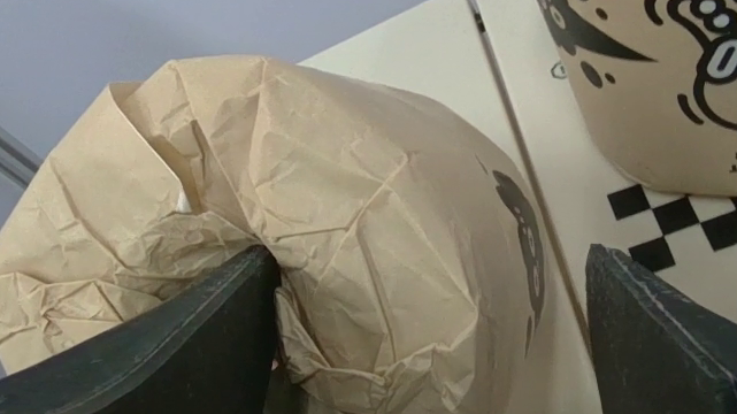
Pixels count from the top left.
Work out how far the spot near [397, 335] is from the camera's viewpoint. (Unit: inches)
Answer:
5.3 inches
Estimate how far from the lens the spot at [6, 83] is. (Unit: inches)
Answer:
30.4 inches
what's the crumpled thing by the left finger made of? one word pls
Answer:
Paper
Which is closer: the spot at [201, 229], the spot at [568, 99]?
Answer:
the spot at [201, 229]
How big is the depth gap between the spot at [229, 36] and the spot at [159, 400] in inches?
Answer:
21.6 inches
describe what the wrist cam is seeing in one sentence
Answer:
Two dark gripper fingers are at a crumpled brown paper item on a white surface, with a black checkered pattern and a tan item with black cartoon-style print on the right.
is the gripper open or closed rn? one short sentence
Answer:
The gripper is open.
